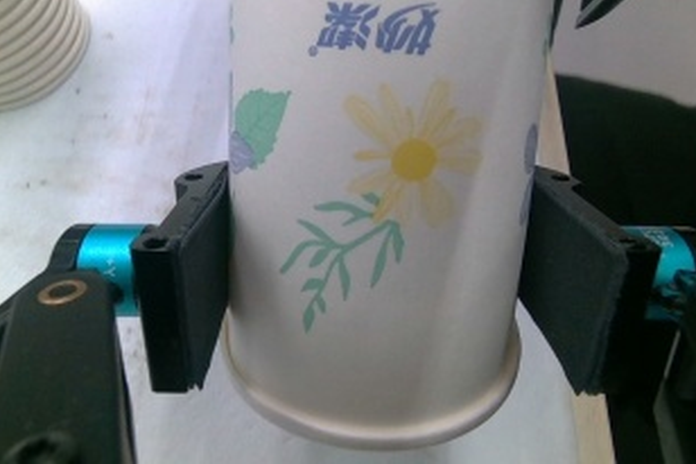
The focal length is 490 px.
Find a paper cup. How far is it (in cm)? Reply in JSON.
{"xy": [392, 12], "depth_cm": 6.5}
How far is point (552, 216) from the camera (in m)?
0.087
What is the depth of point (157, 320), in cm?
7.4
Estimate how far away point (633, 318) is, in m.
0.072
